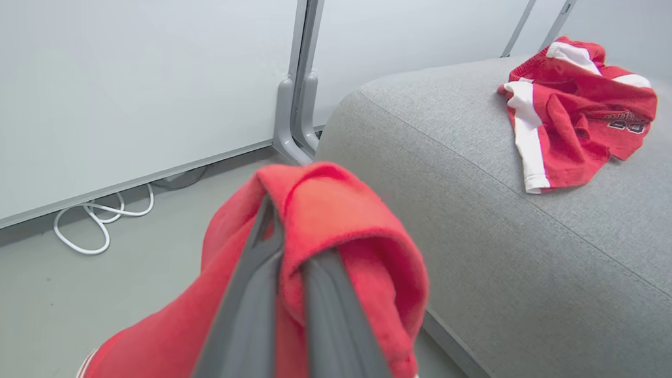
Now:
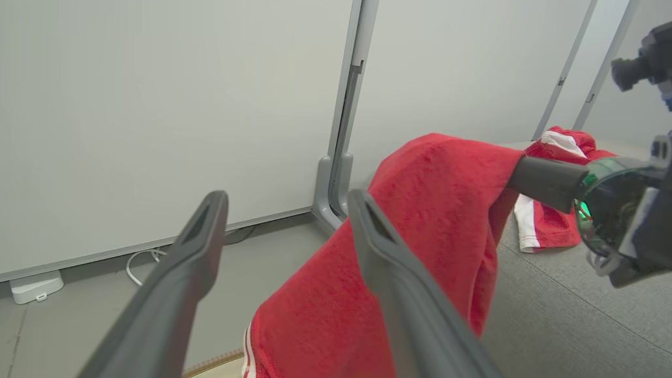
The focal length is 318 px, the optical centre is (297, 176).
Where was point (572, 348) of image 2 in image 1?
[580, 303]
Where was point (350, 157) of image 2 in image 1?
[314, 79]
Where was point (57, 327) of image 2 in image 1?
out of view
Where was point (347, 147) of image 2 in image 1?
[311, 67]
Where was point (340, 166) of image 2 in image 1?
[303, 91]
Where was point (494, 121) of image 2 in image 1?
[468, 35]
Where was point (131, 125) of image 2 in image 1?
[13, 46]
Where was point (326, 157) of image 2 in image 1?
[286, 80]
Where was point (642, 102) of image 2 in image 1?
[619, 15]
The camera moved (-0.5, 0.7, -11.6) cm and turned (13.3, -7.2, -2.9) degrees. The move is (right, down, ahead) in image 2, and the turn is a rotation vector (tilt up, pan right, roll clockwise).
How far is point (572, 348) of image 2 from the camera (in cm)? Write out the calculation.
Match in image 1: (580, 303)
Lens distortion: too large to triangulate
Depth by eye ≈ 34.2 cm
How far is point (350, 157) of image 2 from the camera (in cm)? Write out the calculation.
Match in image 1: (314, 79)
Lens distortion: small
Corrected for the turn = (314, 79) rotated by (-13.3, 7.2, 2.9) degrees = (356, 157)
Shift in x = 356 - 350 = 6 px, too small to triangulate
Depth by eye ≈ 94.1 cm
